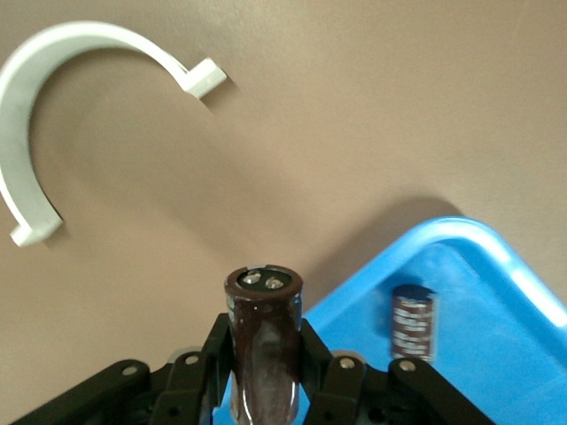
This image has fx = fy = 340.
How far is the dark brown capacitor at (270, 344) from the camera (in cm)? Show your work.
Real size ~ 2.5 cm
Edge pixels: (233, 344), (299, 344)
Size in pixels = 299 - 233 = 66 px
Depth = focal length * real size / size in pixels = 340 * 2.5 / 66 = 12.9 cm
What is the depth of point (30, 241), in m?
0.256
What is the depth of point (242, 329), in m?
0.125
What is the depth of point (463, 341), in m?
0.245
